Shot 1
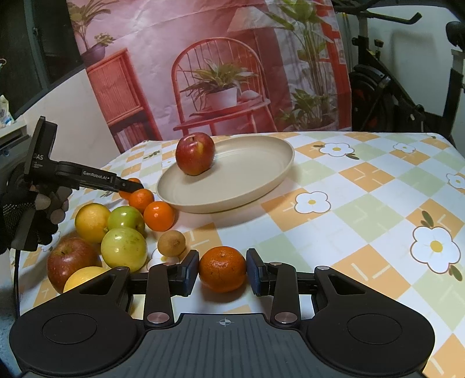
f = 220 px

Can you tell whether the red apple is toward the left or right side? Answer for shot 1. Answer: Left
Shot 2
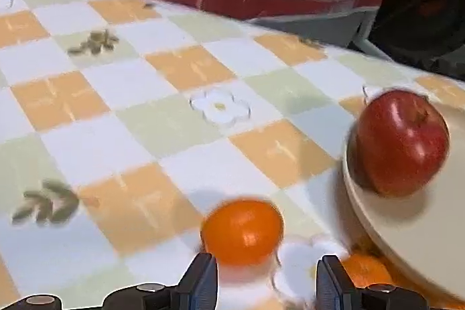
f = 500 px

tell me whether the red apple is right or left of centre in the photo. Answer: Right
